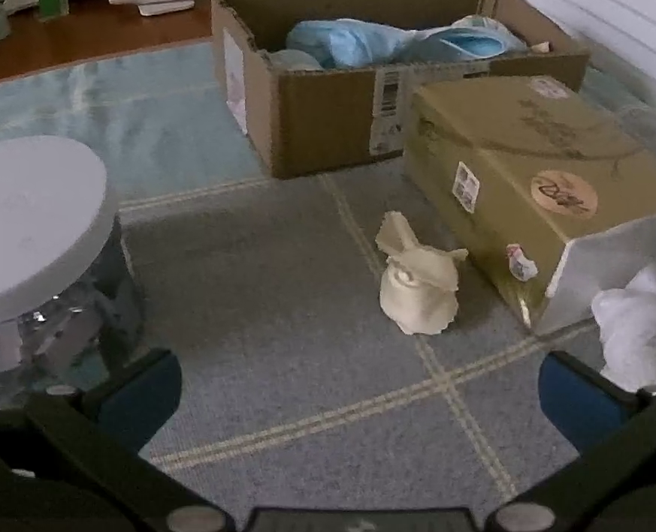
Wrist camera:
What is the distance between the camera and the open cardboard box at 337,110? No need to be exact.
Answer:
29 cm
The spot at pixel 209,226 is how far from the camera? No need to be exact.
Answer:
29 cm
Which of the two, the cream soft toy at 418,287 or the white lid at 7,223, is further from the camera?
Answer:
the cream soft toy
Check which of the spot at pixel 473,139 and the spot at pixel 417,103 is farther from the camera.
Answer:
the spot at pixel 417,103
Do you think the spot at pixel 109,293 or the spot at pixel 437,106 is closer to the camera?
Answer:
the spot at pixel 109,293
